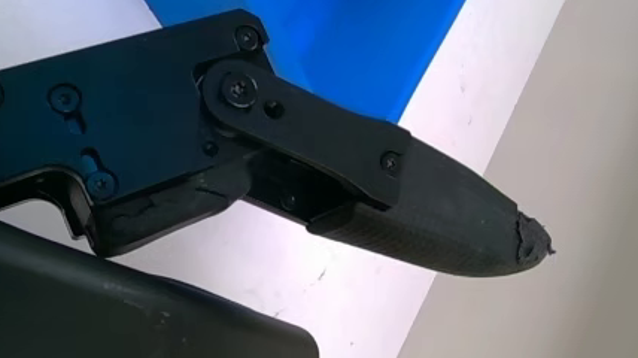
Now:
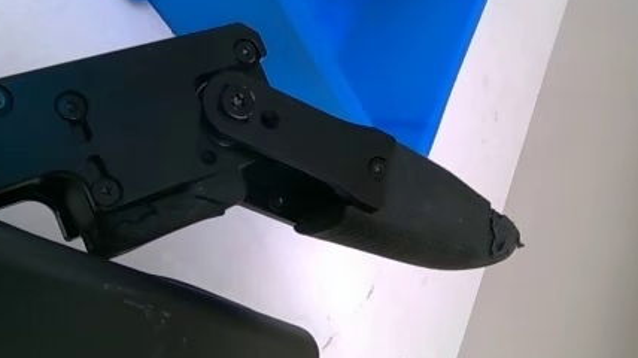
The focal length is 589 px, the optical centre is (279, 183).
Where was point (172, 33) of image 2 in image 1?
[151, 12]
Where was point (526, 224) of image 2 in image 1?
hidden
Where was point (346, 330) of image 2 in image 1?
[294, 307]
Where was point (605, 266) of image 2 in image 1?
[557, 276]
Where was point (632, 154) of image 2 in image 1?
[598, 172]
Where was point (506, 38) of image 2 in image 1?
[488, 45]
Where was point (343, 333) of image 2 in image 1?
[290, 309]
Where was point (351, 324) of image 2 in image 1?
[299, 302]
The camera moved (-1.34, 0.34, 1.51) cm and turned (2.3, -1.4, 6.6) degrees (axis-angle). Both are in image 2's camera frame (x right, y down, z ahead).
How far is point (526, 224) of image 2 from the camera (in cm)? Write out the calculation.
In image 1: hidden, so can't triangulate
Depth ≈ 67.2 cm
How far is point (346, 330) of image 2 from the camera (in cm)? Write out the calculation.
In image 1: (294, 307)
Lens distortion: small
Without the rotation = (294, 307) rotated by (-2.3, 1.4, -6.6) degrees = (324, 329)
Parallax in x = 324 - 346 = -22 px
Pixels from centre = 324 - 279 = 45 px
Depth = (focal length · move right - pixels from centre · move ahead) / parallax = (589 · (-1.34) - 45 · 1.51) / (-22) = (-789.26 - 67.95) / (-22) = -857.21 / (-22) = 39.0 cm
